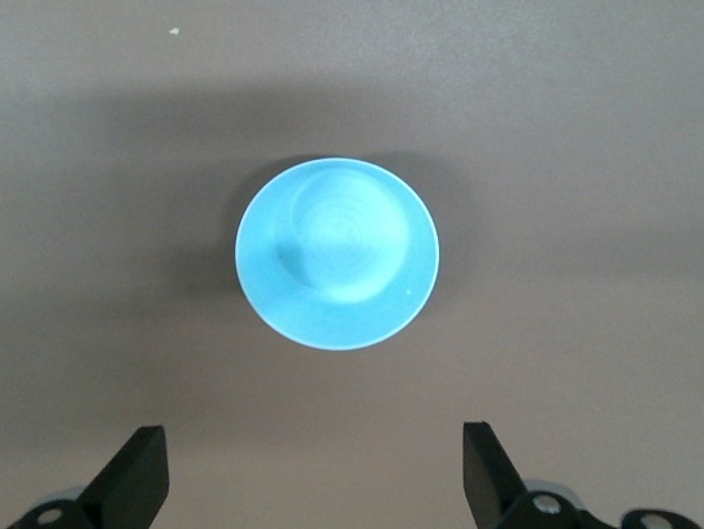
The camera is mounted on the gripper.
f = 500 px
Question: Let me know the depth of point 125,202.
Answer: approx. 0.335 m

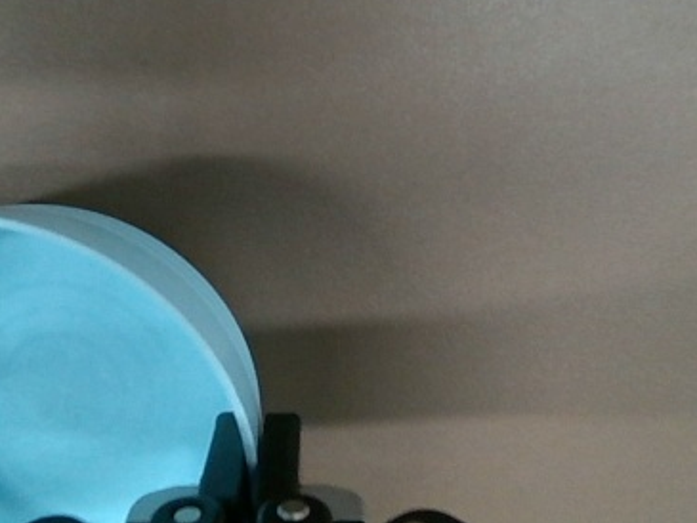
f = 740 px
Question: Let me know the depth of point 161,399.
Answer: approx. 0.195 m

